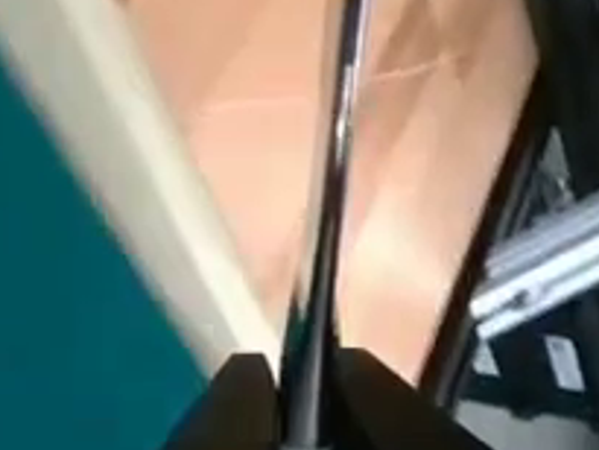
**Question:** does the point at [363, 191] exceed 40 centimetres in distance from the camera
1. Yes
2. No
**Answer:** 2

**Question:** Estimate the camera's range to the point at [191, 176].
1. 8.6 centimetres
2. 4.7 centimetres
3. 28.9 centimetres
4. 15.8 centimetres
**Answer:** 4

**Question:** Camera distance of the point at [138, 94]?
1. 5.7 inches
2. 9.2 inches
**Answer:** 1

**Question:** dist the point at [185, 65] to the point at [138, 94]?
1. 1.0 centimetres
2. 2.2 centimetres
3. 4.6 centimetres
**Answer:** 3

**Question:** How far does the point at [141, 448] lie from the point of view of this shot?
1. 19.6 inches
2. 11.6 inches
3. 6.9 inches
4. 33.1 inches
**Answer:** 3

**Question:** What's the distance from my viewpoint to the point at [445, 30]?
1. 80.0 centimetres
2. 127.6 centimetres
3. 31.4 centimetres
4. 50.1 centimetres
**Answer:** 3

